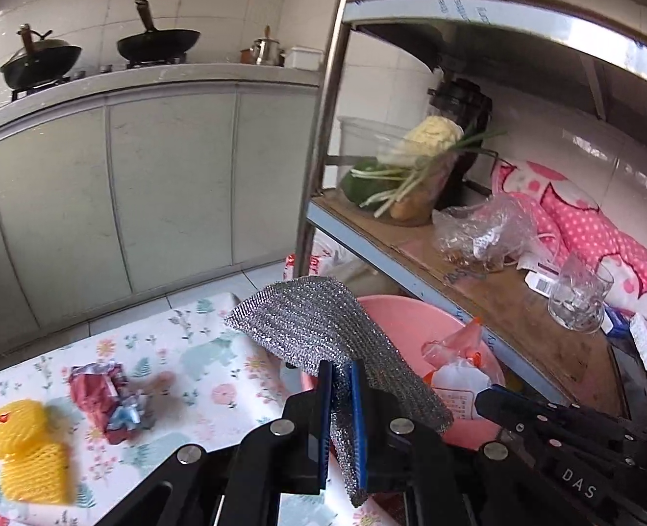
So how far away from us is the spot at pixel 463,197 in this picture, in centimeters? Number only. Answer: 68.2
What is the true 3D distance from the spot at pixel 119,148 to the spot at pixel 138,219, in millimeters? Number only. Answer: 235
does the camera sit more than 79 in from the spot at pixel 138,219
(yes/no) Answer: no
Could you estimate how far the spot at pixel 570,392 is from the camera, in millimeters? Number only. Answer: 235
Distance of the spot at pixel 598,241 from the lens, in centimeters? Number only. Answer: 37.7
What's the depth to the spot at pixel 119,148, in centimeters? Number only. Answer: 66.0
